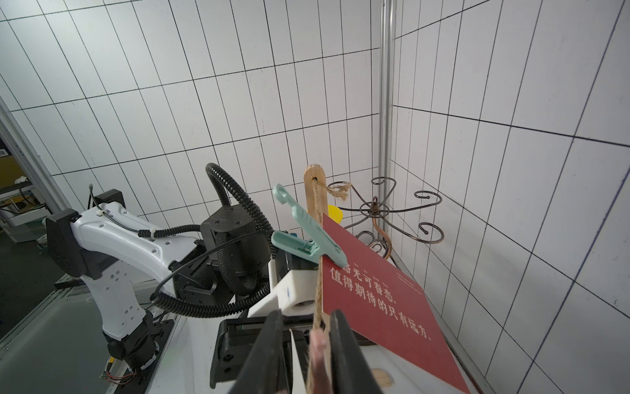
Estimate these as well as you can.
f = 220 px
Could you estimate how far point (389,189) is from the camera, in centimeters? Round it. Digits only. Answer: 78
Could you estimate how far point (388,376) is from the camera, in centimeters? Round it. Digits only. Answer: 47
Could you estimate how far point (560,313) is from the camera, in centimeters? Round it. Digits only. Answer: 30
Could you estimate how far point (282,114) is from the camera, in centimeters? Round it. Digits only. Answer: 67
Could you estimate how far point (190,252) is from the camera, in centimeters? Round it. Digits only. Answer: 32
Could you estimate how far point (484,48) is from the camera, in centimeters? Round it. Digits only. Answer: 35
